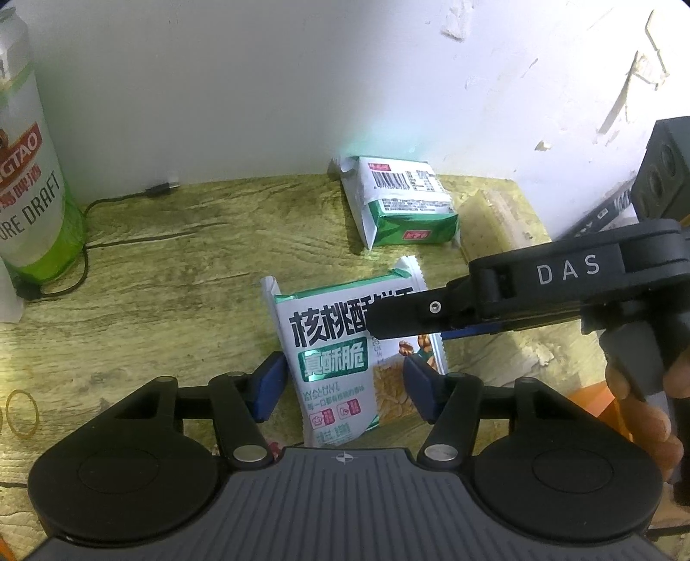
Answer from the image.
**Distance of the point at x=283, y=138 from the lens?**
about 21.0 cm

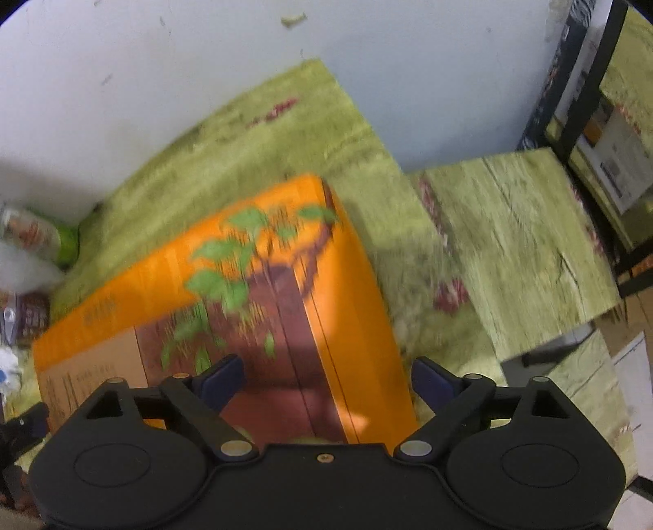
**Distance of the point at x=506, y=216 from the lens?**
about 50.0 cm

